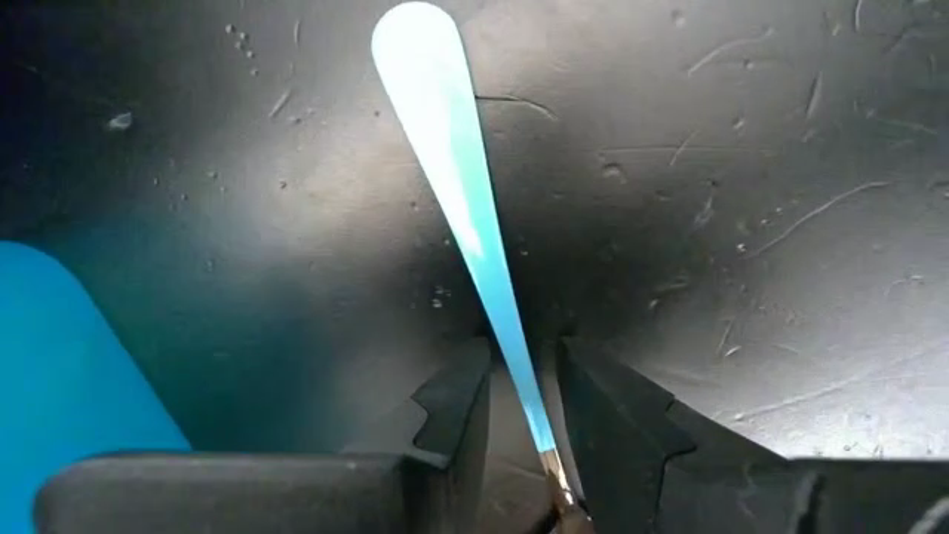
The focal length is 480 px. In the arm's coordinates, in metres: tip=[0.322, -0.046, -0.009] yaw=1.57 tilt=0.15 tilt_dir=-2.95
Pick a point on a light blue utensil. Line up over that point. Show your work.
Light blue utensil: pixel (473, 223)
Where the gripper would land: (523, 356)
Error right in the image ≈ -0.011 m
Error up in the image ≈ 0.031 m
Image right, in the arm's axes = (cos(yaw), sin(yaw)) = (cos(1.57), sin(1.57)) = (0.001, 1.000)
Image up, in the arm's axes = (-sin(yaw), cos(yaw)) = (-1.000, 0.001)
Move = error right × image right + error up × image up = -0.011 × (0.001, 1.000) + 0.031 × (-1.000, 0.001) = (-0.031, -0.011) m
Goal = tip + move = (0.322, -0.046) + (-0.031, -0.011) = (0.291, -0.057) m
Distance to move = √((-0.031)² + (-0.011)²) = 0.033 m
Lined up already (within 0.02 m)? 0.033 ≥ 0.02, so no
